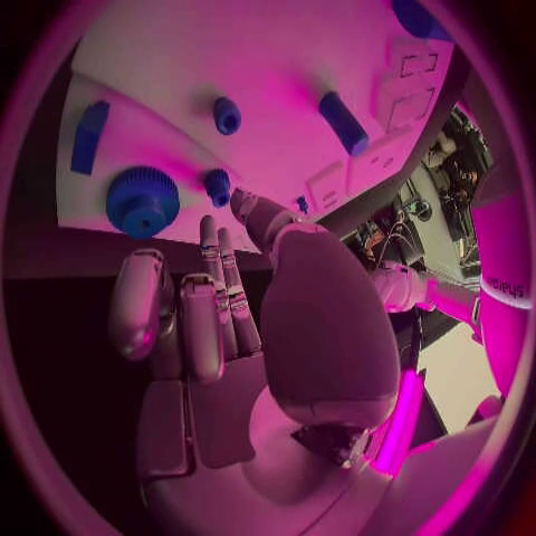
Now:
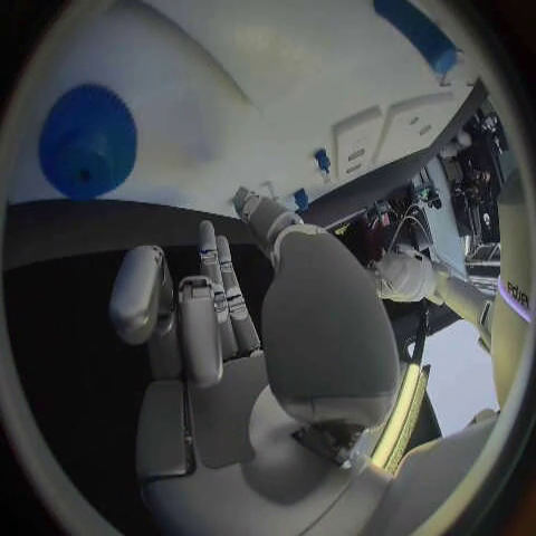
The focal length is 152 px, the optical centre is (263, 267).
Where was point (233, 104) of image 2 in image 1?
[238, 182]
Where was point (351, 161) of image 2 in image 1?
[326, 200]
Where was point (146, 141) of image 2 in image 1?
[182, 202]
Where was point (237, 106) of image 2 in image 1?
[240, 182]
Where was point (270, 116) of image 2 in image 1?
[261, 185]
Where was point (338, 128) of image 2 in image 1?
[310, 182]
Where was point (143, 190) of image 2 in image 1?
[173, 231]
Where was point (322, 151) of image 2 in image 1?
[301, 197]
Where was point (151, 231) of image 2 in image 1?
[170, 260]
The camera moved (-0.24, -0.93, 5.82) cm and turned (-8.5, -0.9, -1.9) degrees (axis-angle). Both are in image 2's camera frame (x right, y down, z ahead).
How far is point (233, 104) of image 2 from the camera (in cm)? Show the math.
In image 1: (238, 182)
Lens distortion: too large to triangulate
Depth by eye: about 7.0 cm
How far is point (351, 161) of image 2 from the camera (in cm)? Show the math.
In image 1: (326, 200)
Lens distortion: too large to triangulate
Depth by eye: about 16.8 cm
